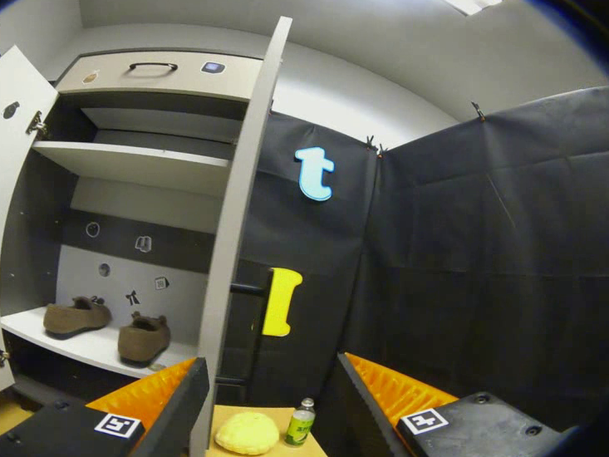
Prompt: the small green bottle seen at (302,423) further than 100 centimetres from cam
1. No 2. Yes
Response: 1

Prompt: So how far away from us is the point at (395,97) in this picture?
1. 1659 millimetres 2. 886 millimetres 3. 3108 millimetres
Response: 1

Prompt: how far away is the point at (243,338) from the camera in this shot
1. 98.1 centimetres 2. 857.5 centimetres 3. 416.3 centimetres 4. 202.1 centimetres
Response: 1

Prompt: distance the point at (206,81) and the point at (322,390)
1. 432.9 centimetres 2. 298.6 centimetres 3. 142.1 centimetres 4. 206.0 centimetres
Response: 3

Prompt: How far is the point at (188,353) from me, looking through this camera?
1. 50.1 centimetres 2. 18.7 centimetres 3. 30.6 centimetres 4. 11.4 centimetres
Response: 1

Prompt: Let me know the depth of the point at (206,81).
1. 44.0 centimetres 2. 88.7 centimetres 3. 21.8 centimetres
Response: 1

